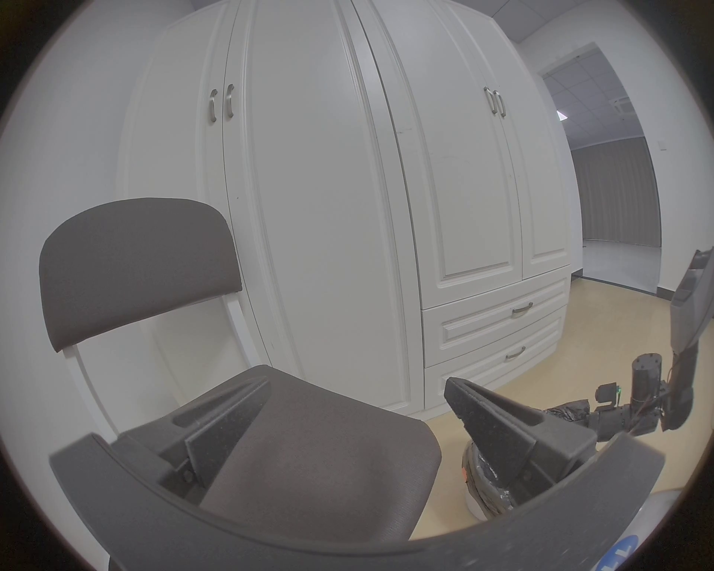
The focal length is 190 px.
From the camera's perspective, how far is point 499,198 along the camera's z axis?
0.449m

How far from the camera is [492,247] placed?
0.474 meters

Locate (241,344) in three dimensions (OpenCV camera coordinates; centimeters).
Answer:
(-24.0, 12.2, 35.9)

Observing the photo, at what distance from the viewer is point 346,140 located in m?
0.366

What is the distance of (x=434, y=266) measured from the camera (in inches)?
17.93

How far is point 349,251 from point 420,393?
476 mm

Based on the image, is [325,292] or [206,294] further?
[325,292]

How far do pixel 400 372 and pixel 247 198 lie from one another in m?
0.577

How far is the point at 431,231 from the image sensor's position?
438 mm

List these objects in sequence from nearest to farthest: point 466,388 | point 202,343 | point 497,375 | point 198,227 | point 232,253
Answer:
1. point 466,388
2. point 198,227
3. point 232,253
4. point 202,343
5. point 497,375

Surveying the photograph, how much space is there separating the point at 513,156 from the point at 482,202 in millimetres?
243

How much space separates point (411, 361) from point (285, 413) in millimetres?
373

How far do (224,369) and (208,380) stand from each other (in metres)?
0.076

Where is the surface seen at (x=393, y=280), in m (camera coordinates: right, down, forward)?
(0.087, -0.014, 0.446)

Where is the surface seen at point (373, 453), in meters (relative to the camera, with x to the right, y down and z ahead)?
(0.018, 0.168, 0.155)

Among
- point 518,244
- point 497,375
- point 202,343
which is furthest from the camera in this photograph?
point 497,375

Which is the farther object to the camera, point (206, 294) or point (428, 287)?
point (428, 287)

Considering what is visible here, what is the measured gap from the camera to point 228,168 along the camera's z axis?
339 millimetres

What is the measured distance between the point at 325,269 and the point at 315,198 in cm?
15.5

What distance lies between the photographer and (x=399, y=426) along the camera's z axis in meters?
0.185

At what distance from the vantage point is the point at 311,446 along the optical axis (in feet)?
0.559

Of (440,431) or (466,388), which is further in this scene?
(440,431)

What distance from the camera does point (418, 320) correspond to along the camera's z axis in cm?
47.7
